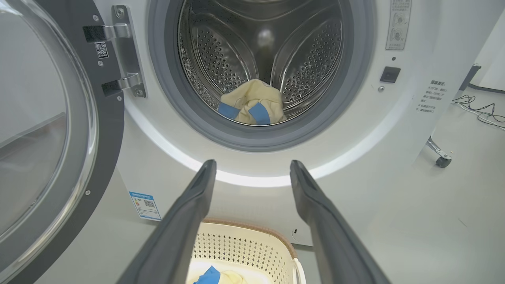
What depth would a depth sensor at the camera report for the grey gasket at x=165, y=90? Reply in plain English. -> The photo places the grey gasket at x=165, y=90 at a depth of 33.4 cm.
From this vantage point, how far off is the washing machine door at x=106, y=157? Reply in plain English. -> Seen from the camera, the washing machine door at x=106, y=157 lies at a depth of 29.6 cm.
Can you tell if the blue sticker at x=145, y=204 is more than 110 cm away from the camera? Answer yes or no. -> No
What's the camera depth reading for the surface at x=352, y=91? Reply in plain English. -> Relative to the camera, the surface at x=352, y=91 sits at a depth of 29.8 cm.
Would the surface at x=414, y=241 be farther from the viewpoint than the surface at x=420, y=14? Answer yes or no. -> Yes
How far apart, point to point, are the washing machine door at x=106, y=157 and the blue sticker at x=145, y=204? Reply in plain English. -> A string stretched from the washing machine door at x=106, y=157 to the blue sticker at x=145, y=204 would measure 25.7 cm.
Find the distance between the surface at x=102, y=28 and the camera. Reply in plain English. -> Seen from the camera, the surface at x=102, y=28 lies at a depth of 25.4 cm.
